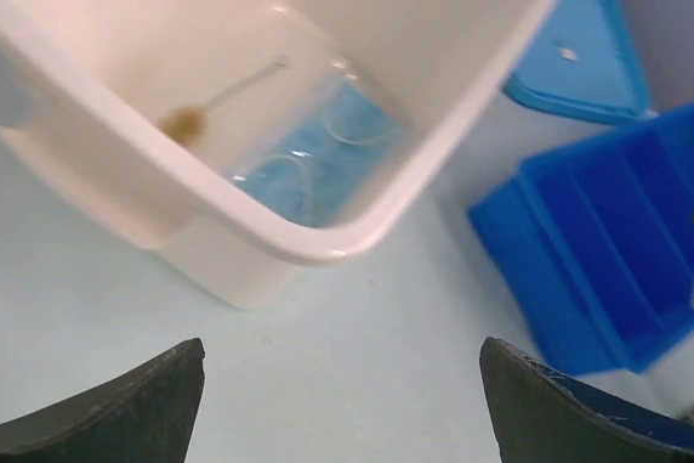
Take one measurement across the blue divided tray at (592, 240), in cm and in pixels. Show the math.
Actual span ≈ 20.3 cm
Edge pixels: (589, 140), (660, 355)
Span in pixels = √((660 − 589)² + (355 − 140)²) = 226 px
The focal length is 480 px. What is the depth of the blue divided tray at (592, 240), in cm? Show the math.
Distance from the camera = focal length × actual span ÷ span in pixels = 480 × 20.3 ÷ 226 = 43.1 cm
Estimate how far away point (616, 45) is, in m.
0.644
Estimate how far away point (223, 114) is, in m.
0.404
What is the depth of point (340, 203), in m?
0.418
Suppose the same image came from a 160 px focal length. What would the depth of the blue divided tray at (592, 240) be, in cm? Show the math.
Distance from the camera = focal length × actual span ÷ span in pixels = 160 × 20.3 ÷ 226 = 14.4 cm
